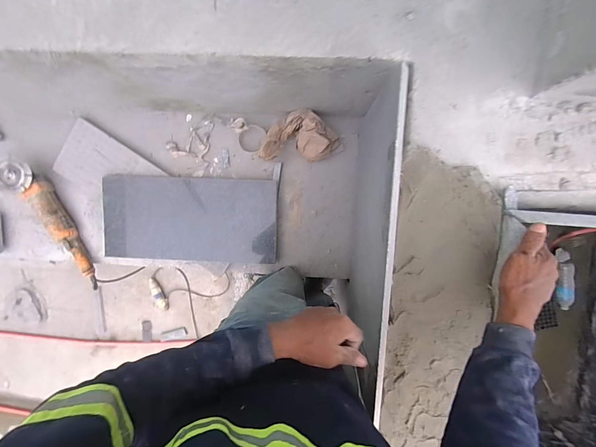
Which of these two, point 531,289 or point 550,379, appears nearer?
point 531,289

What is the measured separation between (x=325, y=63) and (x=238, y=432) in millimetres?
546

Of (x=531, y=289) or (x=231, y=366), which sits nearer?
(x=231, y=366)

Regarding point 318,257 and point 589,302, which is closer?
point 318,257

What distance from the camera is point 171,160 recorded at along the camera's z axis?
0.875 metres

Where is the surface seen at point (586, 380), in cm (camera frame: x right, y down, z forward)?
(152.0, 83.0, 156.1)

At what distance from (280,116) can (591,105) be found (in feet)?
2.056

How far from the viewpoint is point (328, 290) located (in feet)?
4.323

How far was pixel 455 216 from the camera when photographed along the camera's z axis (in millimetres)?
484

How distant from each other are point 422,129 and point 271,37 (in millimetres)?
293

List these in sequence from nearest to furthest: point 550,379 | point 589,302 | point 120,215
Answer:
point 120,215, point 589,302, point 550,379

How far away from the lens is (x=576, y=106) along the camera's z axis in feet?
1.574

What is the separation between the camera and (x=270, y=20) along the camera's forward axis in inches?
19.23

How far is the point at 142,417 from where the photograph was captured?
0.318 m

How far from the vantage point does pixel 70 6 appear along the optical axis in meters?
0.514

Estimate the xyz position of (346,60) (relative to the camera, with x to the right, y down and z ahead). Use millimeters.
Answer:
(82, -277, 502)

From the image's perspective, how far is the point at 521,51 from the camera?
1.538 feet

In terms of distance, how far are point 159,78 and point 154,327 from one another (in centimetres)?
156.9

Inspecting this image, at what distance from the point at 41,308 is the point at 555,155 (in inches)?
96.25

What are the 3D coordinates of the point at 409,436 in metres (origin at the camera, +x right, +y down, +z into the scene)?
(0.200, 0.381, 0.528)

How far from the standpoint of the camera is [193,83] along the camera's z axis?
0.657 m

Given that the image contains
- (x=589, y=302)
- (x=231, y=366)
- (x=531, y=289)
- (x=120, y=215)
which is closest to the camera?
(x=231, y=366)

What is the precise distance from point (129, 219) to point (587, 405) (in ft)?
7.692
